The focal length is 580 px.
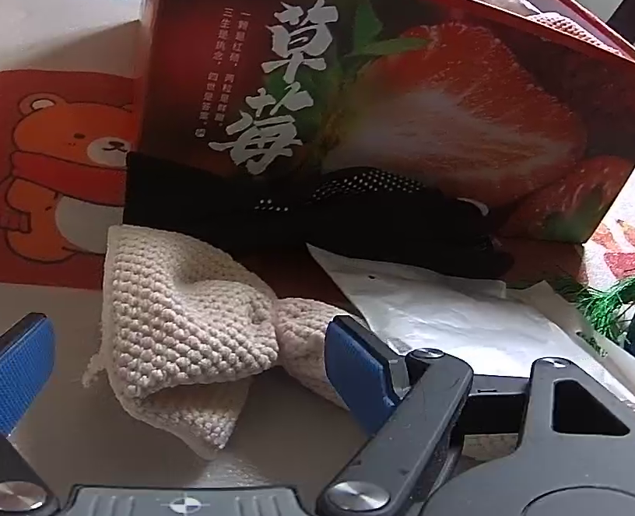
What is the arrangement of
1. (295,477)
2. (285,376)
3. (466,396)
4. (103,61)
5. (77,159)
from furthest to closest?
1. (103,61)
2. (77,159)
3. (285,376)
4. (295,477)
5. (466,396)

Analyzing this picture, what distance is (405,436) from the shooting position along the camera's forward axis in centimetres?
8.1

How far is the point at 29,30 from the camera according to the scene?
0.358 meters

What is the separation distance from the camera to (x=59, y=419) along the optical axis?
180 millimetres

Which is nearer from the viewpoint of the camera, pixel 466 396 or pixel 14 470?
pixel 14 470

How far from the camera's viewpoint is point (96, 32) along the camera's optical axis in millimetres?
385

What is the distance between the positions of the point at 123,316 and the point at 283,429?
0.250ft

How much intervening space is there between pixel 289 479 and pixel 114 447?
0.061 m

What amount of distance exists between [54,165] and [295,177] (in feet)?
0.400

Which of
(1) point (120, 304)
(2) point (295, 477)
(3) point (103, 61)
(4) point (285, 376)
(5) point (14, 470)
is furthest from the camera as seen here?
(3) point (103, 61)

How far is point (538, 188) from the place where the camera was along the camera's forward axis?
1.084 feet

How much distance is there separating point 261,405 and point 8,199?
14.9 centimetres

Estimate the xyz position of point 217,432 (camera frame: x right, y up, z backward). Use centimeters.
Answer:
(-3.0, -5.6, -18.0)

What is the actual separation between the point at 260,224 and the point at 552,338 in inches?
6.13

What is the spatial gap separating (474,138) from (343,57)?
0.289 feet

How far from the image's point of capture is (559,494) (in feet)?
0.214

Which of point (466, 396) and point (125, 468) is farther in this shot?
point (125, 468)

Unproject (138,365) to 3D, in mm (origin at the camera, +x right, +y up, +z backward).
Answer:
(-52, -33, -165)

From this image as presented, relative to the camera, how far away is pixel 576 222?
1.189 ft

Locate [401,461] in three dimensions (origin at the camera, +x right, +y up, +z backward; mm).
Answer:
(12, -27, -74)

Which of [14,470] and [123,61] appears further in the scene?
[123,61]

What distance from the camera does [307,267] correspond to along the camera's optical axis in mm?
278

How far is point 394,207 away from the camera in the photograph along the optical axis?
0.918ft
